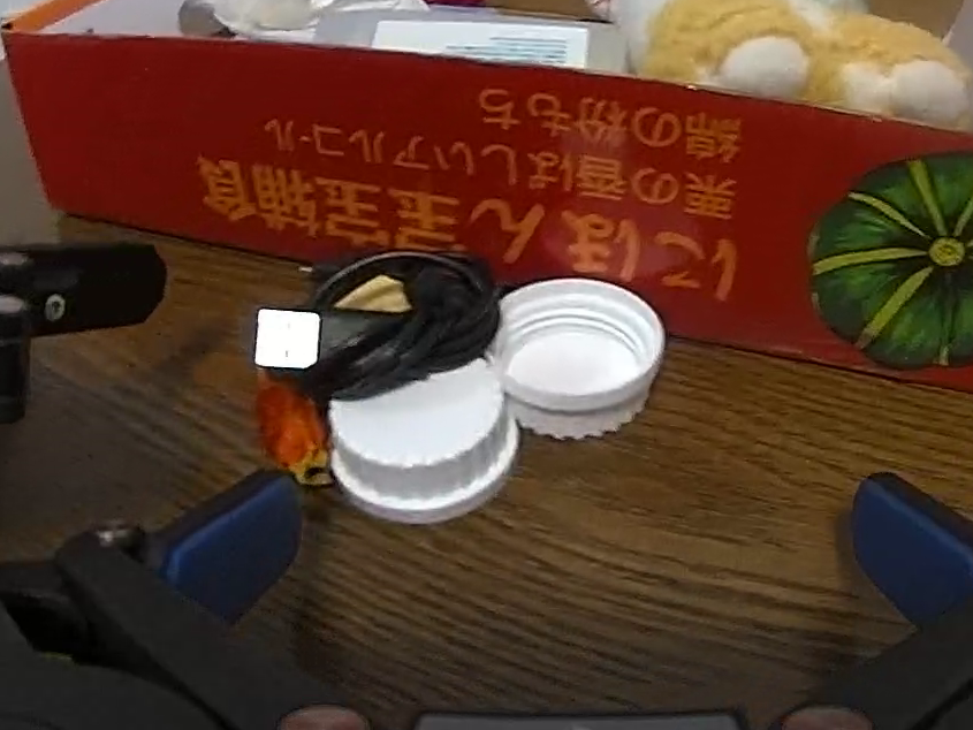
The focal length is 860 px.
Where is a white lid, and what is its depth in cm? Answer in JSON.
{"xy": [420, 454], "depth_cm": 16.6}
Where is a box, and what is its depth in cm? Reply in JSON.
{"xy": [913, 251], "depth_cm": 18.5}
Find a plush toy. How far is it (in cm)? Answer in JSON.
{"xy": [696, 7], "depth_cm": 23.4}
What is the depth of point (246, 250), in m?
0.25
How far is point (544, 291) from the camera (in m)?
0.21
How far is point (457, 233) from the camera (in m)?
0.22
